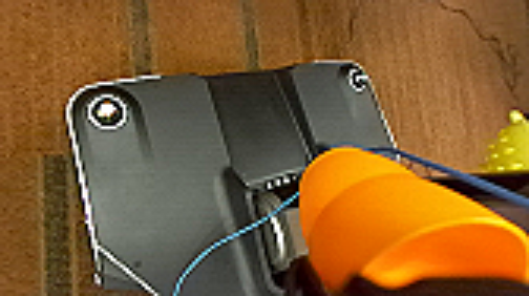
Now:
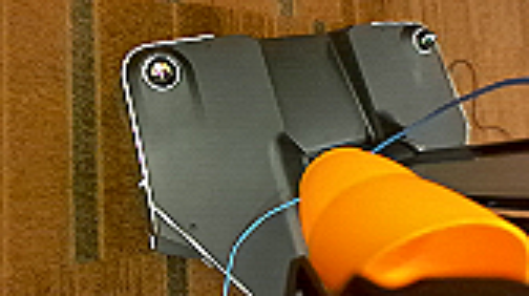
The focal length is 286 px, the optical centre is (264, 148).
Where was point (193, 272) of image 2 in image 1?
out of view
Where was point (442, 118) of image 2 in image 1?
hidden
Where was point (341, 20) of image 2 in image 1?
hidden
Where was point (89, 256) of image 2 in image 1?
out of view
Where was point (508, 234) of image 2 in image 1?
on the gripper
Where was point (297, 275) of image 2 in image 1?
on the gripper
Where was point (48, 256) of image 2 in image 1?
out of view
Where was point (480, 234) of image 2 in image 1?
on the gripper
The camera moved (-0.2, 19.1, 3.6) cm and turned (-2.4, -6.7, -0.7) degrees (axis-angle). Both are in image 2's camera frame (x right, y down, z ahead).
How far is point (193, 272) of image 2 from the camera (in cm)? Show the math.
Match in image 1: out of view, so can't triangulate
Depth ≈ 68.3 cm
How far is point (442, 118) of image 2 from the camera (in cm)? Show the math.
Match in image 1: hidden, so can't triangulate
Depth ≈ 58.5 cm
